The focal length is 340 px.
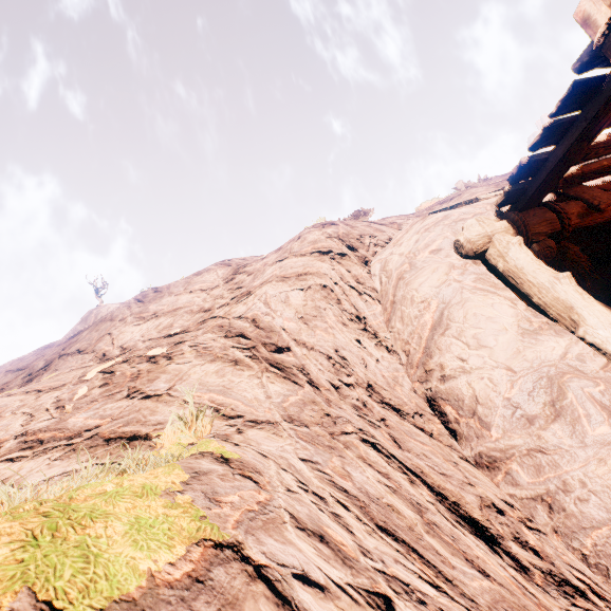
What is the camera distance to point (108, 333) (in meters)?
7.39

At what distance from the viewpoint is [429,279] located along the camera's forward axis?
13.4 feet

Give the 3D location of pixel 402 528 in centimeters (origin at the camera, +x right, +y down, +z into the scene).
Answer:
(47, 107, 161)

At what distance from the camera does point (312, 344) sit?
4162mm

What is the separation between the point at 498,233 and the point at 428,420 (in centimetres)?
251

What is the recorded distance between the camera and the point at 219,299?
21.7ft

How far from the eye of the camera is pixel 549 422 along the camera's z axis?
254cm

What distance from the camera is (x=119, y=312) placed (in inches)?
326

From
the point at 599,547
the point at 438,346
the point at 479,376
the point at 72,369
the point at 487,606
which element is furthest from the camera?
the point at 72,369

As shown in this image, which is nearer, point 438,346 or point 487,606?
point 487,606

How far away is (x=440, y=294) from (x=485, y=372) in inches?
44.4

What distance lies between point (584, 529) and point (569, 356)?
130cm

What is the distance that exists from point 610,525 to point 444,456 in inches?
42.6

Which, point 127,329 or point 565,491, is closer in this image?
point 565,491

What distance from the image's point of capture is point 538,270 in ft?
11.8

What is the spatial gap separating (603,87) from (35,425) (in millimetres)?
5839

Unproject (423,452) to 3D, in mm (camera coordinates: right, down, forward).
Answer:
(1000, 1247, 2830)

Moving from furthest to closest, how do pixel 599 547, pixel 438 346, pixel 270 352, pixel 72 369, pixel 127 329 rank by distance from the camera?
pixel 127 329 → pixel 72 369 → pixel 270 352 → pixel 438 346 → pixel 599 547

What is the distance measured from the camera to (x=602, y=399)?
8.13 ft

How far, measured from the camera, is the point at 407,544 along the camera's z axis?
1.47 m

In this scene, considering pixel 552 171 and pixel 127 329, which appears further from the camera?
pixel 127 329

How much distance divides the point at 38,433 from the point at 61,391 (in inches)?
52.4

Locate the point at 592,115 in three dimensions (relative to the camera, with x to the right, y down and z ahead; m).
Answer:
(2.65, -1.75, 3.06)
